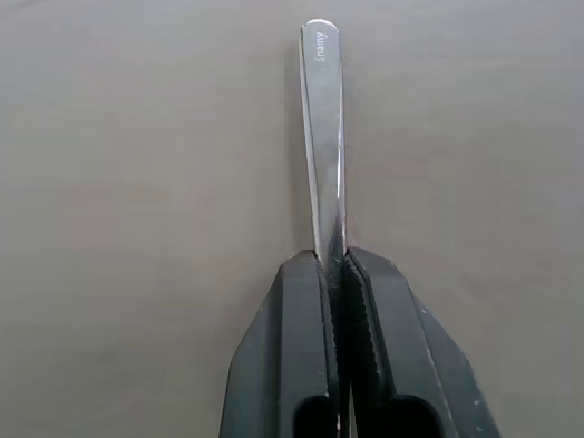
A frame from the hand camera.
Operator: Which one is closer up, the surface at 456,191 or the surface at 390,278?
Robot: It looks like the surface at 390,278 is nearer.
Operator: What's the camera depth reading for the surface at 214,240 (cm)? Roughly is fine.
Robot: Looks like 11 cm.
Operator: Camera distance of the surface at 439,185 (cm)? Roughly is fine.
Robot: 11 cm from the camera.
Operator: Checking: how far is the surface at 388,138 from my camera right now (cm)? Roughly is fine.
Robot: 12 cm, roughly.
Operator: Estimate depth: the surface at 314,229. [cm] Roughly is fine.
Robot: The depth is 10 cm.
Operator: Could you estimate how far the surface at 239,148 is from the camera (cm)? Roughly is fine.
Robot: The camera is 12 cm from the surface at 239,148.
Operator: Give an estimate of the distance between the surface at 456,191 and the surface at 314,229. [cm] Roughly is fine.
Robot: Straight line: 4 cm.
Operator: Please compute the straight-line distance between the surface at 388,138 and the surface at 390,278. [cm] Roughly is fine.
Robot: Around 5 cm, point to point.
